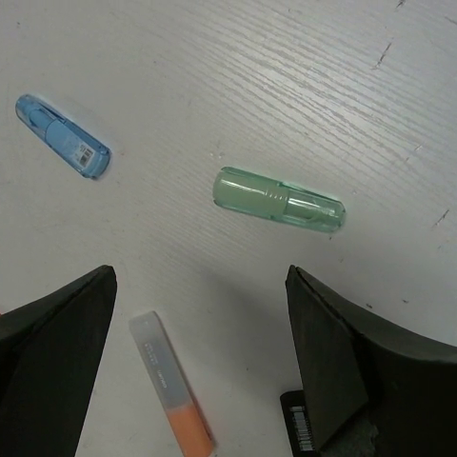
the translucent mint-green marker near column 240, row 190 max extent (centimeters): 9
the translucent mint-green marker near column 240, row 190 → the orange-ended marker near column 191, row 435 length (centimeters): 19
